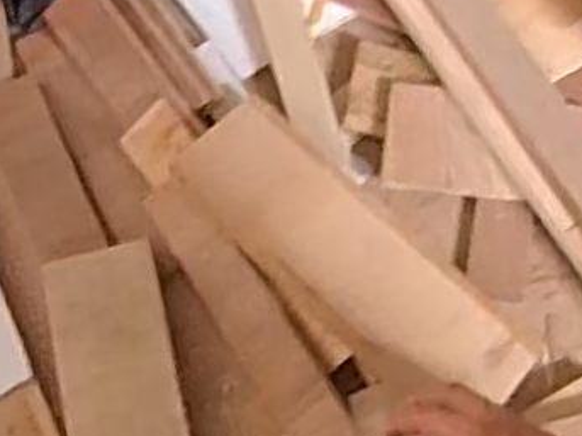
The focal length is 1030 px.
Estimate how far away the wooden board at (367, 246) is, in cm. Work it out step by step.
Opposite edges: (203, 134), (505, 401)
Real size: about 28.4 cm
Size in pixels = sqrt((505 - 203)^2 + (401 - 134)^2) = 403 px
Depth = focal length * real size / size in pixels = 1030 * 28.4 / 403 = 72.6 cm
